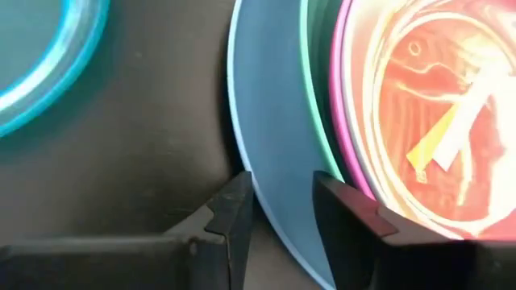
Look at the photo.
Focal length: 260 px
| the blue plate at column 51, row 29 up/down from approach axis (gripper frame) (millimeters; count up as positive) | +64 |
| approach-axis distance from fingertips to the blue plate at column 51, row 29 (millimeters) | 28 |
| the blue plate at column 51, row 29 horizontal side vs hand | left |
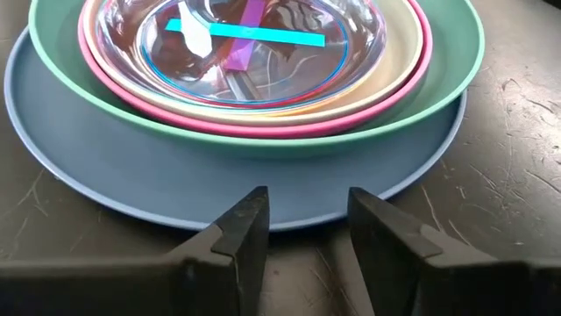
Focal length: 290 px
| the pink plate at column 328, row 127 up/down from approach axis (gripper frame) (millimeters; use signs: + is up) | +26 |
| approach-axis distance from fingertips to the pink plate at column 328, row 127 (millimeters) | 20 |
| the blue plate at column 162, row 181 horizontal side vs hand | left |
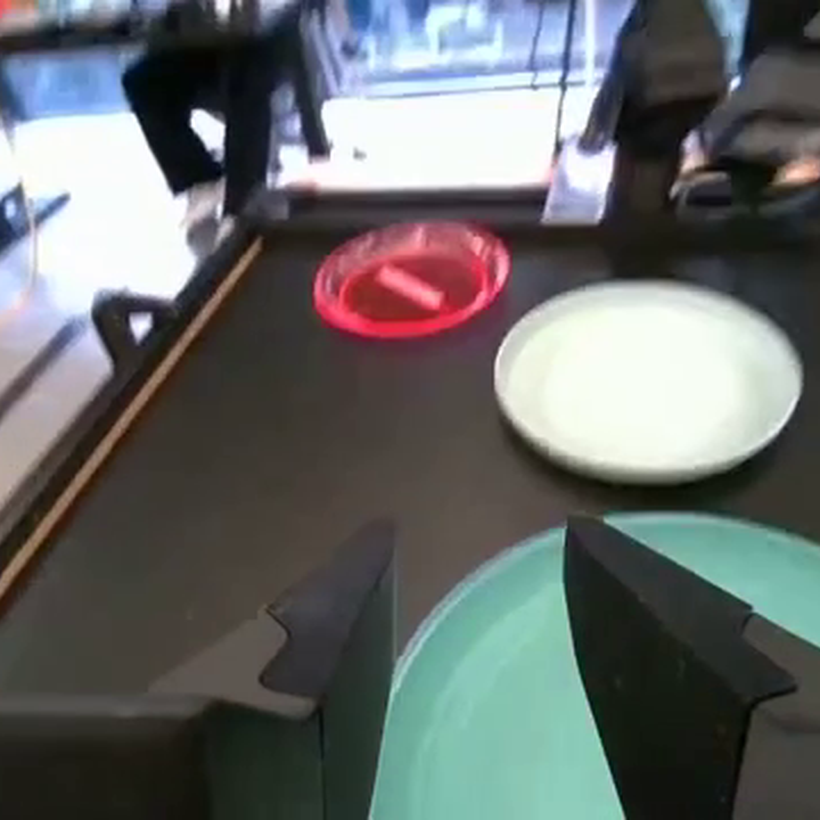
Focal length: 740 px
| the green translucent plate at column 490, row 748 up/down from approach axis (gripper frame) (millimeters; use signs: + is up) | -185 |
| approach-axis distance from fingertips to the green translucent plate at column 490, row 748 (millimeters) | 150 |
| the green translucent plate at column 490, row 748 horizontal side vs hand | right |
